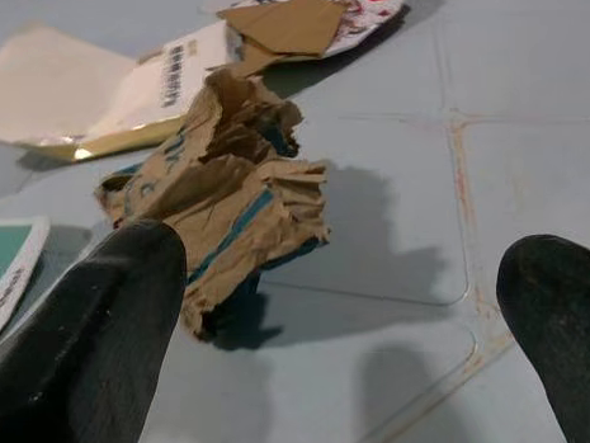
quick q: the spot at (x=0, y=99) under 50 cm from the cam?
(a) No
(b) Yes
b

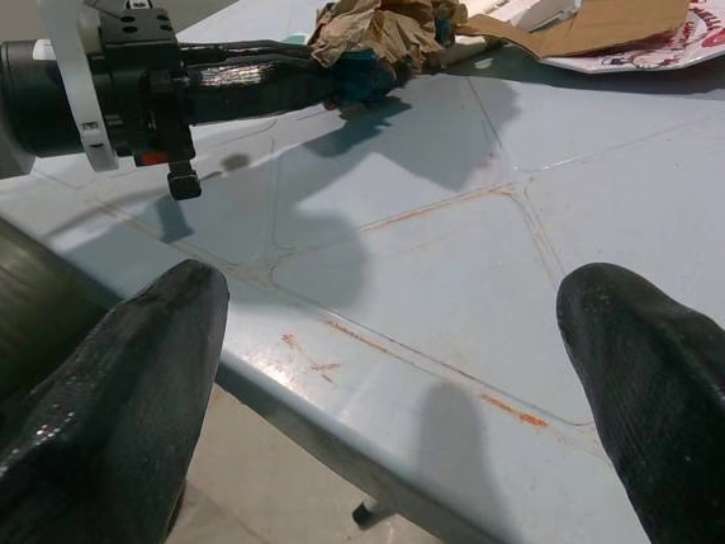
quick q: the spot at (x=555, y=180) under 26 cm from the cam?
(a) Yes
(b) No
a

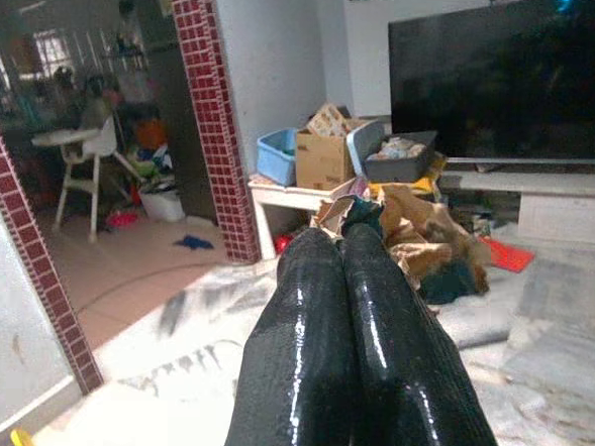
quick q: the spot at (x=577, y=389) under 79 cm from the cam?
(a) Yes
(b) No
b

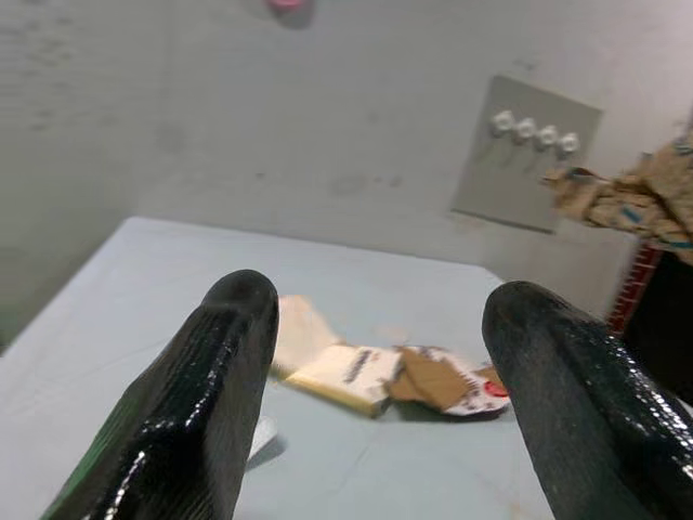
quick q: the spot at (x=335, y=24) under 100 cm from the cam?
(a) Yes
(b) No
a

